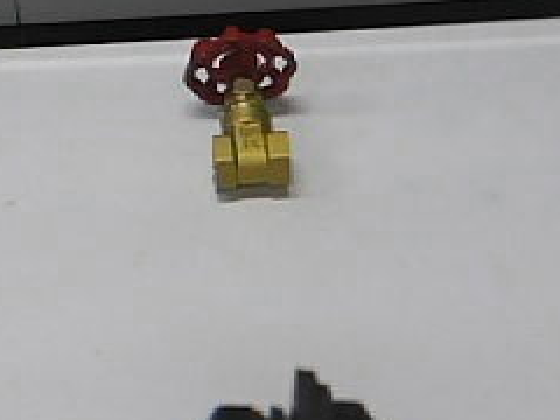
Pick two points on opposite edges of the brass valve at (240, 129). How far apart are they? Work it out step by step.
Actual span ≈ 7.2 cm
Opposite edges: (240, 31), (240, 187)
Apparent span = 187 - 31 = 156 px
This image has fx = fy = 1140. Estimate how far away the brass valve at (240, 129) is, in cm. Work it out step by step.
Distance from the camera = focal length × actual span / apparent span = 1140 × 7.2 / 156 = 52.6 cm
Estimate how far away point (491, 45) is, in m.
0.59
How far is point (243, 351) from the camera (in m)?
0.44
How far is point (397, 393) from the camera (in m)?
0.43
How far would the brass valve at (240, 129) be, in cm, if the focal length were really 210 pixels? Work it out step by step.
Distance from the camera = focal length × actual span / apparent span = 210 × 7.2 / 156 = 9.7 cm
